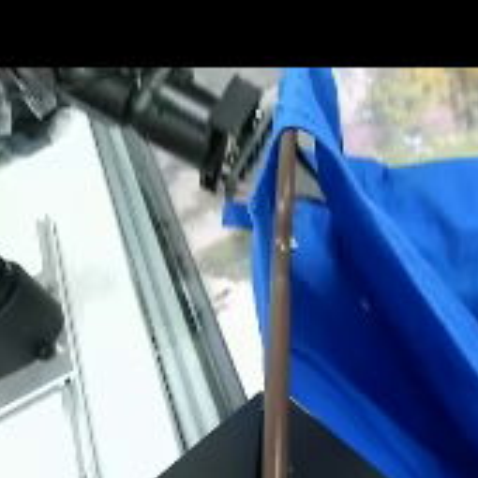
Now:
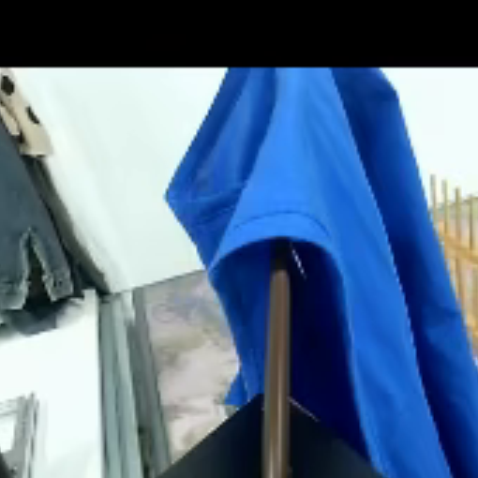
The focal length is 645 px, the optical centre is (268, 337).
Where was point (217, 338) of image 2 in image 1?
hidden
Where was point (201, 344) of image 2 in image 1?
hidden
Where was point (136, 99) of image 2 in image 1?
out of view
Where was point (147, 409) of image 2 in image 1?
[159, 210]
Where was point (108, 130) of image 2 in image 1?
out of view
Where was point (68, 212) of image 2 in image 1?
out of view
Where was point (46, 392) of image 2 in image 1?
[60, 212]
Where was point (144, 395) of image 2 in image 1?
[153, 196]
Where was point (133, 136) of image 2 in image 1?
out of view
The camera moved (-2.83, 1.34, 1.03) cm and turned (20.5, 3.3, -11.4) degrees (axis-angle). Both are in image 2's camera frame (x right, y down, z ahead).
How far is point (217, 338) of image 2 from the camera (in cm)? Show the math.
Match in image 1: hidden, so can't triangulate
Estimated depth ≈ 91.4 cm
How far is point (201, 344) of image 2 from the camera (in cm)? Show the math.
Match in image 1: hidden, so can't triangulate
Estimated depth ≈ 91.2 cm
